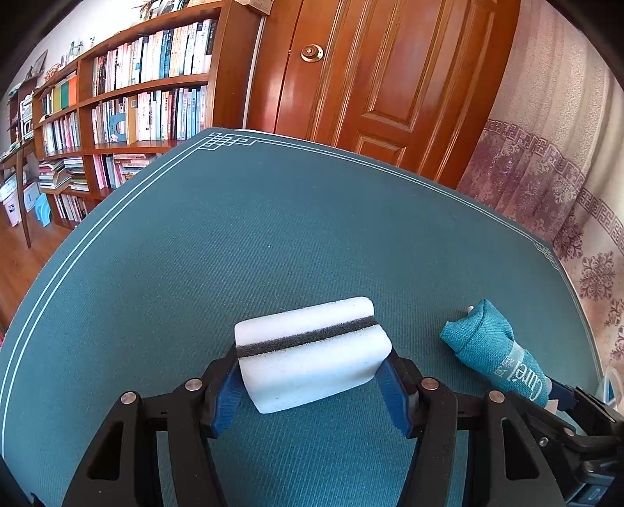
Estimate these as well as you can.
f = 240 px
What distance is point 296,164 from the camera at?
28.0 cm
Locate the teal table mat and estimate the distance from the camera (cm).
273,218, 20.1 cm
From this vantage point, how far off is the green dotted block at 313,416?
no green dotted block visible
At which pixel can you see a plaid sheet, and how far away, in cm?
plaid sheet not found
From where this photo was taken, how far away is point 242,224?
18.9 cm
